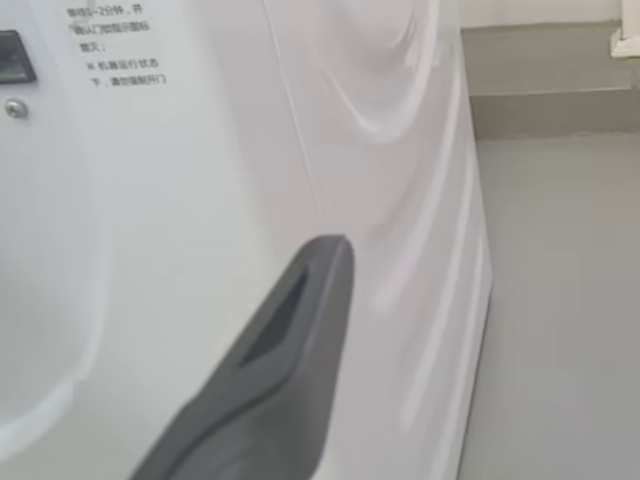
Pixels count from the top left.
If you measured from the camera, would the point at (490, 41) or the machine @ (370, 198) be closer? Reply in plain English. Of the point at (490, 41) and the machine @ (370, 198), the shallower in depth is the machine @ (370, 198).
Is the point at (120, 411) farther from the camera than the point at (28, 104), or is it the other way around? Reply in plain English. Comparing how far the point at (120, 411) and the point at (28, 104) are from the camera, the farther is the point at (120, 411).
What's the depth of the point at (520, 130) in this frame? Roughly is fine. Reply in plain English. The estimated depth of the point at (520, 130) from the camera is 116 cm.
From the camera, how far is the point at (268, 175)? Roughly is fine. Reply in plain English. The depth of the point at (268, 175) is 34 cm.
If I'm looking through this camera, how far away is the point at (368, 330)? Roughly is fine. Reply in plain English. The z-distance from the camera to the point at (368, 330) is 45 cm.
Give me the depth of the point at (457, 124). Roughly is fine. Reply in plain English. The estimated depth of the point at (457, 124) from the camera is 70 cm.
